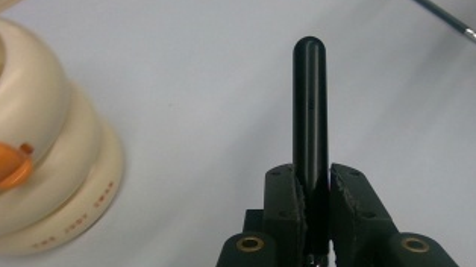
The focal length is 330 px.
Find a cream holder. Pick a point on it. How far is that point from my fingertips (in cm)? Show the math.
Where the fingertips would meet: at (311, 193), depth: about 11.4 cm
Cream holder: at (43, 152), depth: about 14.8 cm
Forward = object depth - fingertip depth = 14.8 - 11.4 = 3.4 cm
Right of the fingertips: about -11.9 cm
Down from the fingertips: about -1.6 cm
Total distance = sqrt(forward^2 + right^2 + down^2) = sqrt(3.4^2 + (-11.9)^2 + (-1.6)^2) = 12.5 cm
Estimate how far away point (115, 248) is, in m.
0.20
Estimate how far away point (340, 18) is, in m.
0.30
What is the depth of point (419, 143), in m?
0.24
